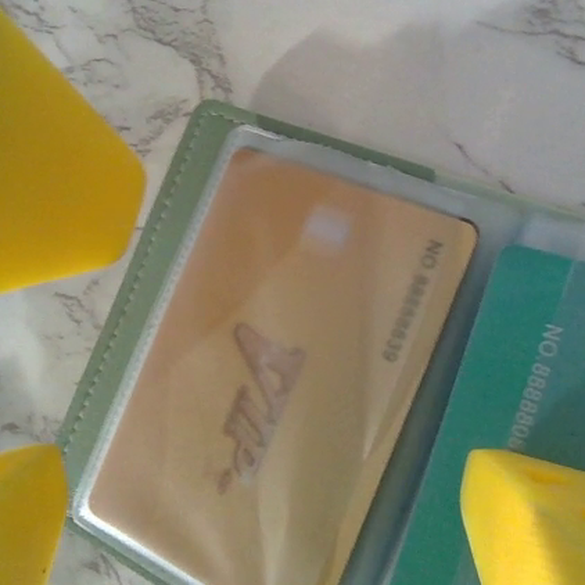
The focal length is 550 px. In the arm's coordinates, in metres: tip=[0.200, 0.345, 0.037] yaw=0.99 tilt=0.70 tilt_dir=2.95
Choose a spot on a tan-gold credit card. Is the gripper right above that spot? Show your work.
Tan-gold credit card: pixel (302, 319)
Going straight down, the gripper lands at: (285, 465)
Error right in the picture: about 0.004 m
Error up in the picture: about 0.028 m
Picture right, in the arm's axes = (cos(yaw), sin(yaw)) = (cos(0.99), sin(0.99)) = (0.549, 0.836)
Picture up, in the arm's axes = (-sin(yaw), cos(yaw)) = (-0.836, 0.549)
Move = error right * picture right + error up * picture up = 0.004 * (0.549, 0.836) + 0.028 * (-0.836, 0.549) = (-0.021, 0.019) m
New position = tip + move = (0.200, 0.345) + (-0.021, 0.019) = (0.179, 0.364) m
Length of the move = sqrt((-0.021)^2 + 0.019^2) = 0.028 m
Lined up (within 0.02 m)? 0.028 >= 0.02, so no
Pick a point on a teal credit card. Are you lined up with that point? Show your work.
Teal credit card: pixel (582, 372)
Going straight down, the gripper lands at: (285, 465)
Error right in the picture: about 0.053 m
Error up in the picture: about 0.018 m
Picture right, in the arm's axes = (cos(yaw), sin(yaw)) = (cos(0.99), sin(0.99)) = (0.549, 0.836)
Picture up, in the arm's axes = (-sin(yaw), cos(yaw)) = (-0.836, 0.549)
Move = error right * picture right + error up * picture up = 0.053 * (0.549, 0.836) + 0.018 * (-0.836, 0.549) = (0.014, 0.054) m
New position = tip + move = (0.200, 0.345) + (0.014, 0.054) = (0.214, 0.399) m
Length of the move = sqrt(0.014^2 + 0.054^2) = 0.056 m
Lined up (within 0.02 m)? 0.056 >= 0.02, so no
